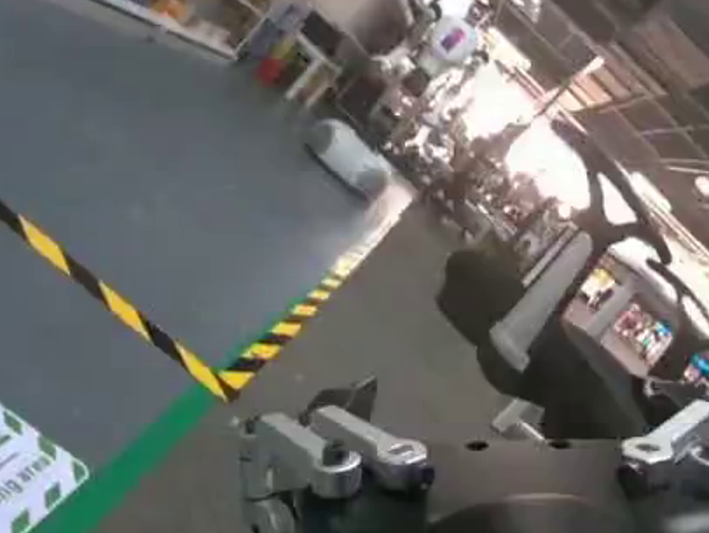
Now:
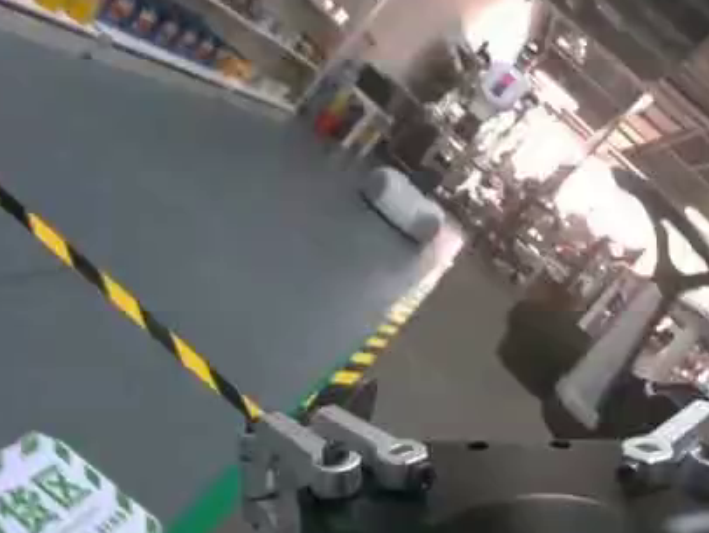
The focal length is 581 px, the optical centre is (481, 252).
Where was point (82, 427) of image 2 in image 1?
[1, 372]
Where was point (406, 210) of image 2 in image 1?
[352, 165]
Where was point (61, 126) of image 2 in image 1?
out of view
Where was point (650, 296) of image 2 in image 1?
[583, 246]
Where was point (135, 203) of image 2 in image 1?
[57, 144]
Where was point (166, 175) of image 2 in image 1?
[92, 117]
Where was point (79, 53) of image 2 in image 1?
out of view
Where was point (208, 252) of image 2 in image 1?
[139, 199]
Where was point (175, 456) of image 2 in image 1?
[104, 403]
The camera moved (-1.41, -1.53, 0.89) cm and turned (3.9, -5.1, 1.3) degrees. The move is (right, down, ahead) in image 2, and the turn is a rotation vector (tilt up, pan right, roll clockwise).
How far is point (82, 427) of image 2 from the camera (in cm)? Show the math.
In image 1: (1, 372)
Lens distortion: too large to triangulate
Estimated depth ≈ 83.8 cm
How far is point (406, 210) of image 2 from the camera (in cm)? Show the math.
In image 1: (352, 165)
Lens distortion: small
Without the rotation = (352, 165) rotated by (-3.9, 5.1, -1.3) degrees = (405, 208)
Shift in y = 208 - 210 = -2 px, too small to triangulate
Estimated depth ≈ 387.6 cm
